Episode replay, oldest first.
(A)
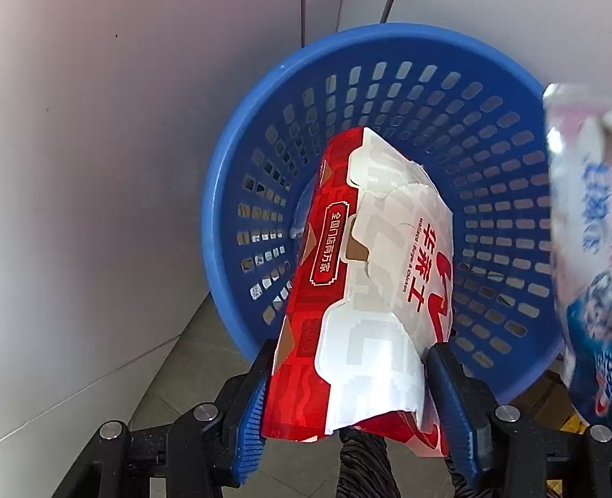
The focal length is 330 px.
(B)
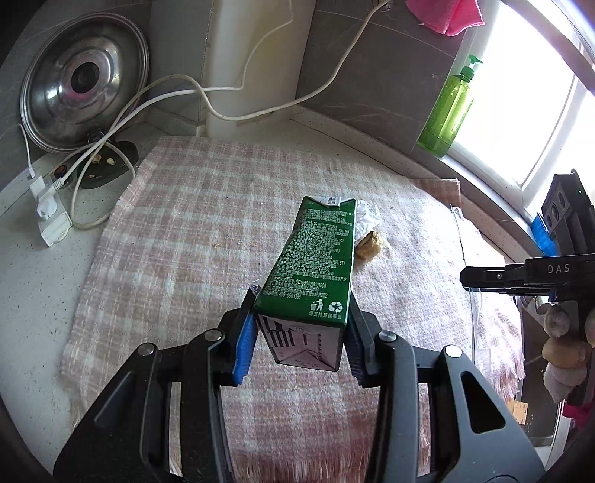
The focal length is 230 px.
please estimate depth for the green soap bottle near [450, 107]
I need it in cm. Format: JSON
{"answer_cm": 40.2}
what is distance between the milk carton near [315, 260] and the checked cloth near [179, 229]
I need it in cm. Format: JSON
{"answer_cm": 20.6}
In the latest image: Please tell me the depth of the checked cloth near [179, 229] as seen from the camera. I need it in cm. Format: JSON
{"answer_cm": 24.9}
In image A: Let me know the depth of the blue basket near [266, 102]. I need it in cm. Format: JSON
{"answer_cm": 16.3}
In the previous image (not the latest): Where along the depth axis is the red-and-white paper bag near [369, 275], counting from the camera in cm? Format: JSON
{"answer_cm": 8.5}
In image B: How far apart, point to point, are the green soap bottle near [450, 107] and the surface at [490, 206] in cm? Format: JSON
{"answer_cm": 26.3}
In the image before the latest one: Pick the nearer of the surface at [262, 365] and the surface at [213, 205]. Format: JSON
{"answer": "surface at [262, 365]"}
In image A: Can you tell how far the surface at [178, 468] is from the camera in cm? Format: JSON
{"answer_cm": 5.1}
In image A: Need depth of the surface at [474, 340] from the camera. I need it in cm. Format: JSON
{"answer_cm": 23.9}
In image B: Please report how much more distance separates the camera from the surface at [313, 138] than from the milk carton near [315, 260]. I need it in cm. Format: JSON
{"answer_cm": 40.7}
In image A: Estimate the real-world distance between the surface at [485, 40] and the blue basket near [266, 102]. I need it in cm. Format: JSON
{"answer_cm": 15.9}
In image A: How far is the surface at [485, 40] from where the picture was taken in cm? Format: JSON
{"answer_cm": 17.7}
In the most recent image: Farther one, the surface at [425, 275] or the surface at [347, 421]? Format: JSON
{"answer": "surface at [425, 275]"}
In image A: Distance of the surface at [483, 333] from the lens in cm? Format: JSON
{"answer_cm": 23.7}
